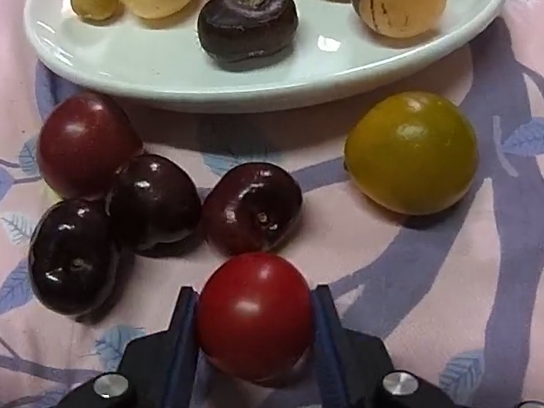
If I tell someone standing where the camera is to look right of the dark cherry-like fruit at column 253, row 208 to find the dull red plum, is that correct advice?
no
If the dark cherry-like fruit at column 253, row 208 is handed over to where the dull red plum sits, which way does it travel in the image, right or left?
left
